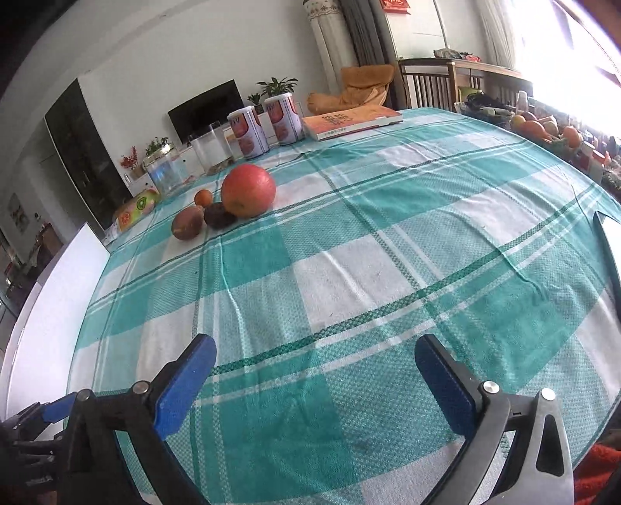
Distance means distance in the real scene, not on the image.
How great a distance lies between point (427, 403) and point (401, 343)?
0.04 metres

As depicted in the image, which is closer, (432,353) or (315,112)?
(432,353)

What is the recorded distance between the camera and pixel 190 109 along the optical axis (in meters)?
2.04

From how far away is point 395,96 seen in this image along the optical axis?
1.86 m

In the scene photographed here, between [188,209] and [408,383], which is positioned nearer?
[408,383]

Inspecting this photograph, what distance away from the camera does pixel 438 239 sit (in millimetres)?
184

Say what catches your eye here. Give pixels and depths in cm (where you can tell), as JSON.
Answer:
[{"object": "white box wall", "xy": [58, 295]}, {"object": "red apple", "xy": [248, 194], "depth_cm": 25.2}, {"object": "brown round fruit", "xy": [188, 228], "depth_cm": 28.0}, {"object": "dark wrinkled fruit", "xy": [219, 215], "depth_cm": 28.4}, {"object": "small orange", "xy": [203, 197], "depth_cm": 35.5}, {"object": "orange book", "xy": [349, 118], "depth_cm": 46.1}]

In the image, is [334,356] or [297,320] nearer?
[334,356]

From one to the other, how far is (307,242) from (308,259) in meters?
0.03

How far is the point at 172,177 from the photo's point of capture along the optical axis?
0.46m

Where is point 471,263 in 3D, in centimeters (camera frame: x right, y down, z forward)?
(12.1, -0.3, 15.6)

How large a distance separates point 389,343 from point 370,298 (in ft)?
0.12

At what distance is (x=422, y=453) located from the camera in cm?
8.5

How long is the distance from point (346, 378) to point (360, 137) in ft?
1.41

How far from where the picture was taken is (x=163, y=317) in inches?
8.08

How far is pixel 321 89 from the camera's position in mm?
2285

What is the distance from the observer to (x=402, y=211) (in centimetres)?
22.0

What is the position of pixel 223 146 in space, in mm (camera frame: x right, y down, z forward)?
(-212, -282, 478)
